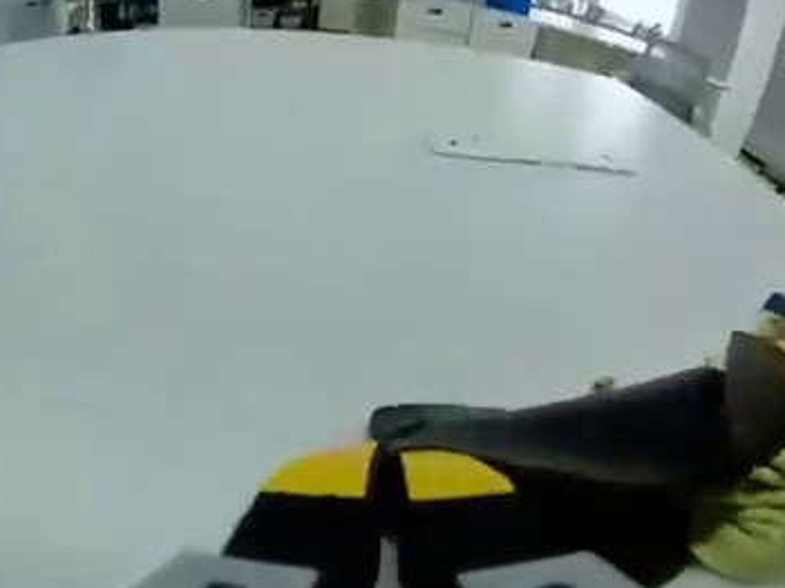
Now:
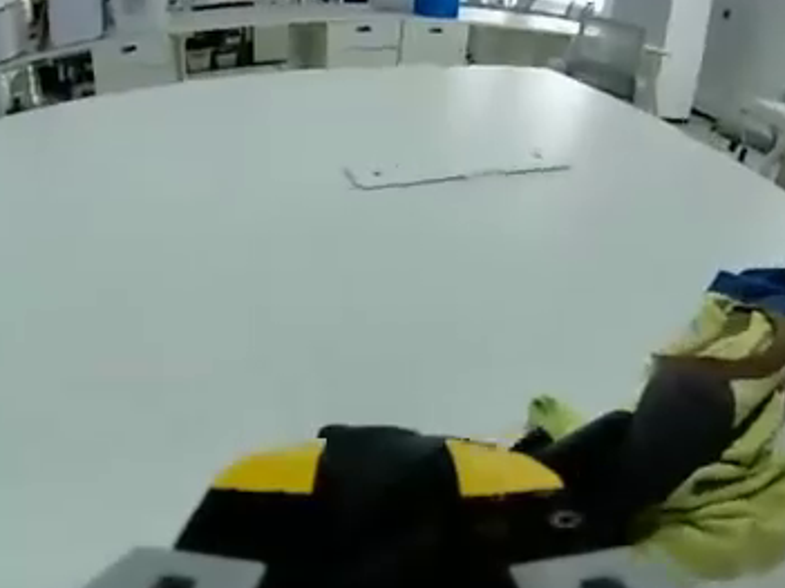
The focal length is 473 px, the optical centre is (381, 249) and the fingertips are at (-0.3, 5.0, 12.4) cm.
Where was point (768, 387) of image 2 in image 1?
out of view
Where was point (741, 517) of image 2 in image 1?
[776, 525]
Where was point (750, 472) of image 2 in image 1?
out of view
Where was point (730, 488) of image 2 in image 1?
[770, 495]
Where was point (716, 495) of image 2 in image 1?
[758, 499]
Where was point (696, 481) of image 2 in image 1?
[750, 479]
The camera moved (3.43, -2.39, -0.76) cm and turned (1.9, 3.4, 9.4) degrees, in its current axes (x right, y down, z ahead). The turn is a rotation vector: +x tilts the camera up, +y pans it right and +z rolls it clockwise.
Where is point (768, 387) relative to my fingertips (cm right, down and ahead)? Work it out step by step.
Same point in image 1: out of view, so can't triangulate
Depth by eye ≈ 19.5 cm
Right of the camera ≈ 22.4 cm
Down from the camera ≈ 8.0 cm
From the fingertips = (right, down, depth) - fingertips = (22.4, 8.0, 19.5) - (-0.3, 5.0, 12.4) = (22.7, 3.0, 7.1) cm
Is that point where the fingertips would close? no
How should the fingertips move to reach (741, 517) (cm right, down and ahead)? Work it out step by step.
Same point in image 1: (776, 525)
Lens distortion: too large to triangulate
Depth by eye ≈ 16.7 cm
Right of the camera ≈ 19.5 cm
Down from the camera ≈ 14.5 cm
From the fingertips = (right, down, depth) - fingertips = (19.5, 14.5, 16.7) - (-0.3, 5.0, 12.4) = (19.8, 9.5, 4.3) cm
Is that point where the fingertips would close? no
